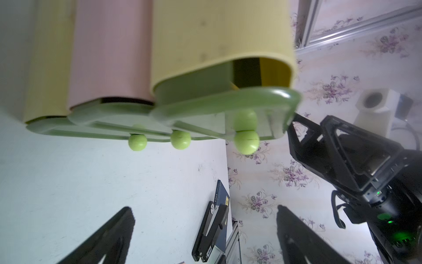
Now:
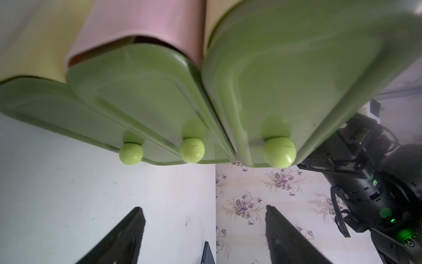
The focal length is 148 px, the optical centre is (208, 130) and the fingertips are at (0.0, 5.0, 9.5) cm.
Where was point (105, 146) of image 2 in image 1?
[117, 138]
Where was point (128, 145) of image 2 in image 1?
[134, 136]
